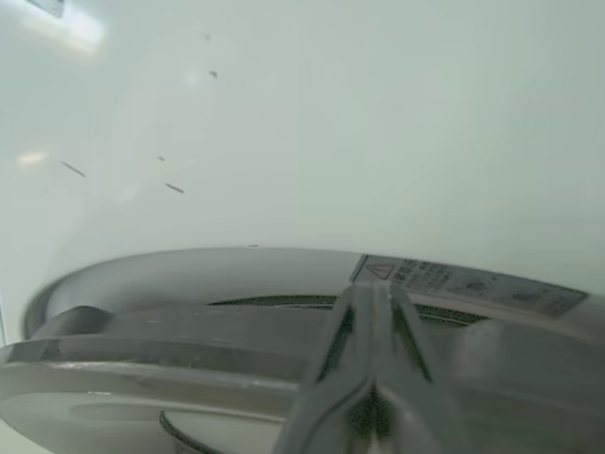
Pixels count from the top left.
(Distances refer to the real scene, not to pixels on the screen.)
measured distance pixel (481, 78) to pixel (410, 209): 47mm.
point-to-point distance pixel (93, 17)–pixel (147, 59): 14mm.
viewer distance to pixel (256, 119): 145mm.
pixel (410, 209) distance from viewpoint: 156mm.
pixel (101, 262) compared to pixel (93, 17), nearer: Pixel (93, 17).
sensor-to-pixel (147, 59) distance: 140mm.
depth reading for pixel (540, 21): 107mm.
